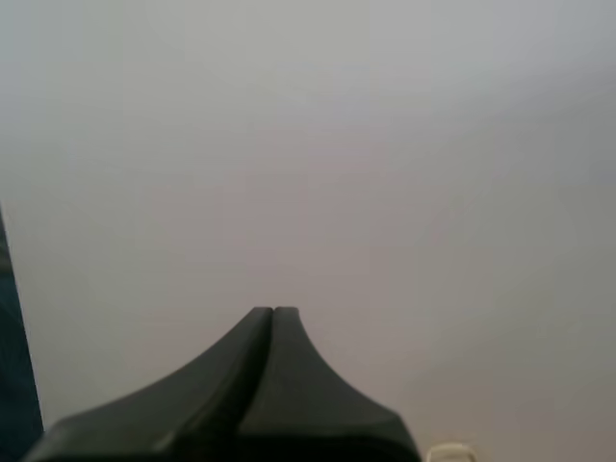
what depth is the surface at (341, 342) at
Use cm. The depth is 45.5cm.
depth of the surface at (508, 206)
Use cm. Its depth is about 40.4cm.
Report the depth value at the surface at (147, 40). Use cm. The surface at (147, 40) sits about 41.6cm away.
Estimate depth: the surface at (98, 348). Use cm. I'd estimate 50.0cm.
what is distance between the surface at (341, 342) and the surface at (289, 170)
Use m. ~0.215m
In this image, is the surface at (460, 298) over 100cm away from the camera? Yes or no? No
